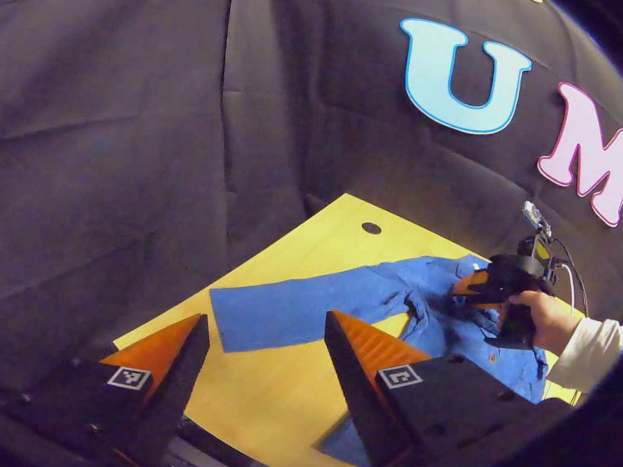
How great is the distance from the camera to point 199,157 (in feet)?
2.204

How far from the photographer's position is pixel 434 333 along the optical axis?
42.9cm

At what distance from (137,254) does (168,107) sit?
46.0 cm

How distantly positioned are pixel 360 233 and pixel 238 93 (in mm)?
556

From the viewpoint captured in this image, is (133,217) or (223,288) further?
(133,217)

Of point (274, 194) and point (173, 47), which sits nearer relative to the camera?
point (173, 47)

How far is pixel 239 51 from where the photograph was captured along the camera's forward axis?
0.557 metres

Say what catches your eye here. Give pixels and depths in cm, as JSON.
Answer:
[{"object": "table", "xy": [273, 408], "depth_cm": 27.0}]

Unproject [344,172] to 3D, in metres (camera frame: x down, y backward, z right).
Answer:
(-0.213, -0.802, 0.107)

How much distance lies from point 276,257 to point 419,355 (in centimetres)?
45.4

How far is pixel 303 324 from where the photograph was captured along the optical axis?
390 mm

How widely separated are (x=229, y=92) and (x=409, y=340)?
0.797 m

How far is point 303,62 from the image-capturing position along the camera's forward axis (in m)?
0.624

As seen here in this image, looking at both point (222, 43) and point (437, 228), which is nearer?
point (222, 43)

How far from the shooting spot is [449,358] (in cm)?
8.6

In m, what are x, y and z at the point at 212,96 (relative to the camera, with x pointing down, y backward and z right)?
(-0.430, -0.604, -0.257)

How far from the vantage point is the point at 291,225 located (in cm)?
102.5

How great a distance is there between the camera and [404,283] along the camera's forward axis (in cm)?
53.1
